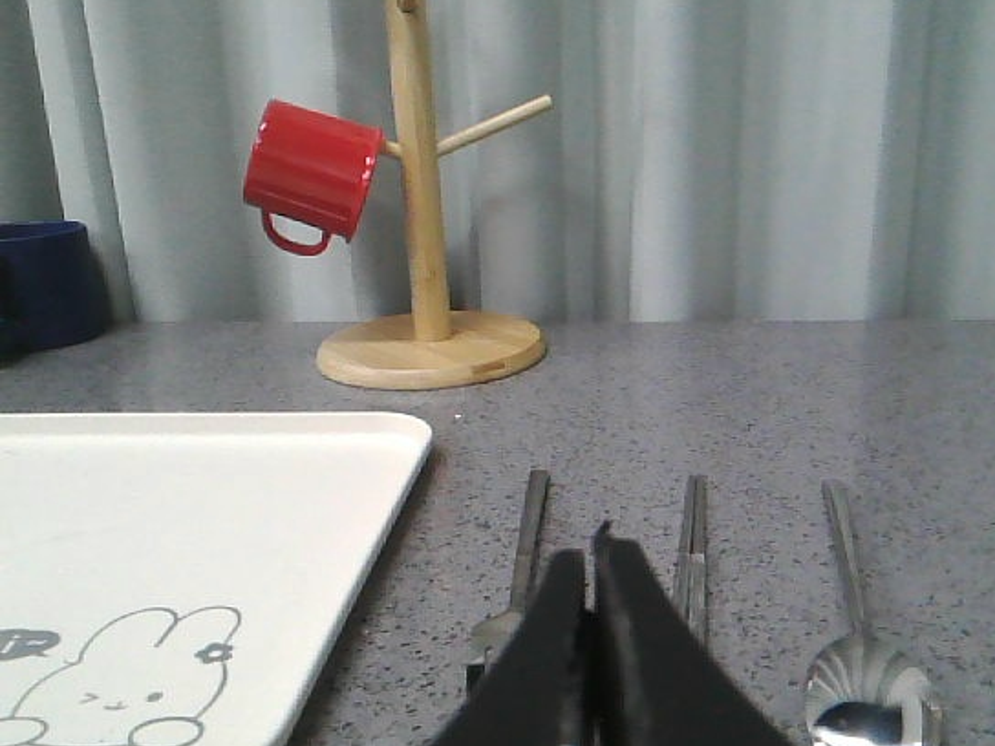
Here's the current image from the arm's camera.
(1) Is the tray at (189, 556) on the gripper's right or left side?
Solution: From what I can see, left.
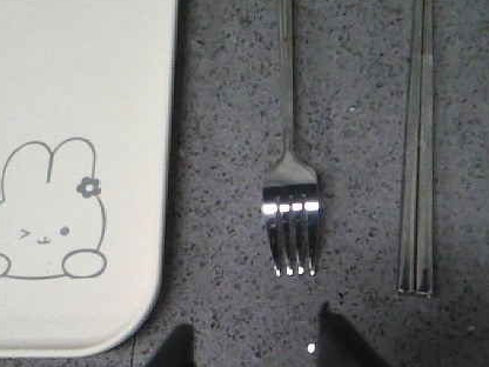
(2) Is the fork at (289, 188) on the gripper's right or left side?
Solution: From what I can see, right.
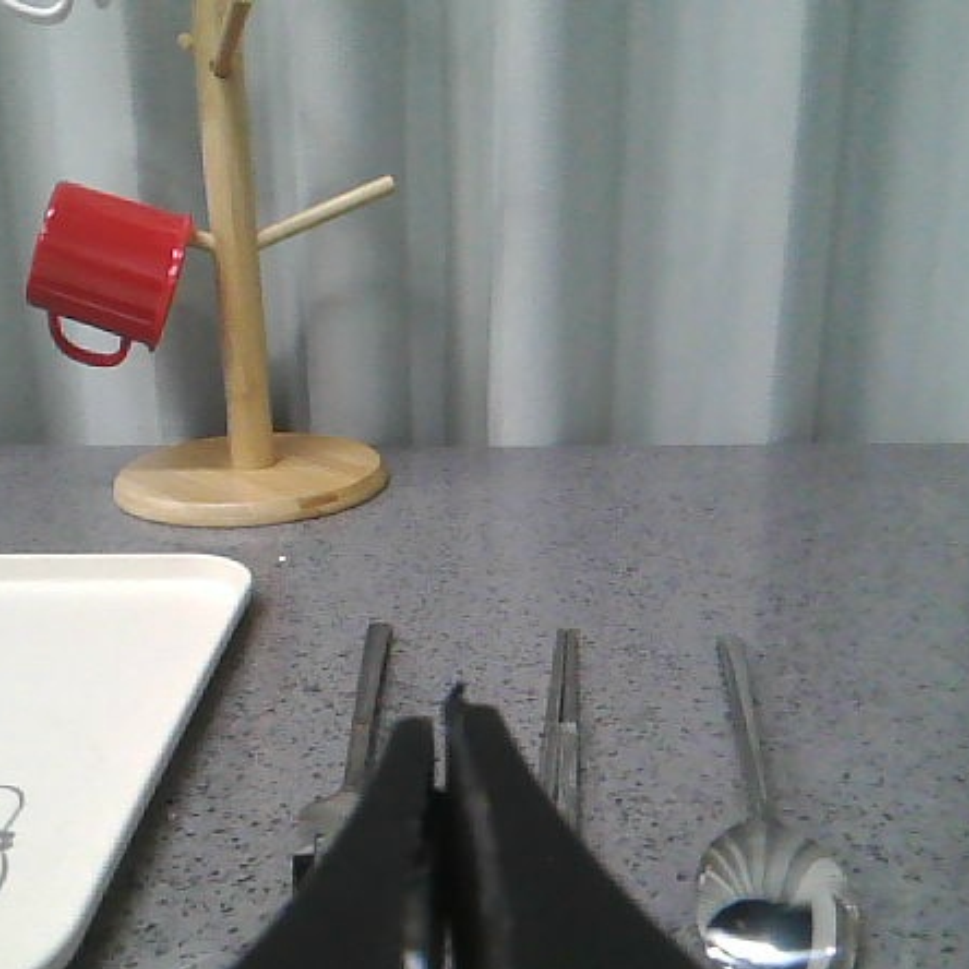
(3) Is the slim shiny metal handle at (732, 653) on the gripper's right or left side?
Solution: From what I can see, right.
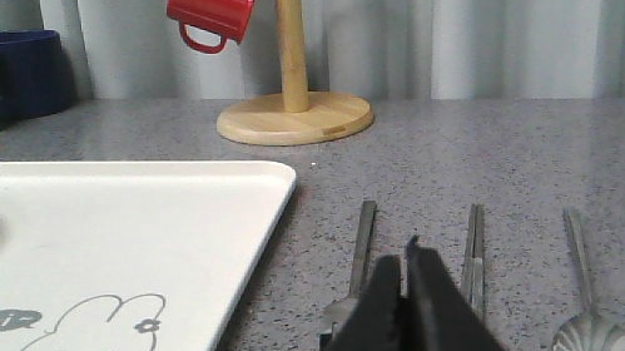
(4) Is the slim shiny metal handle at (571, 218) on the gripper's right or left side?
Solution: From what I can see, right.
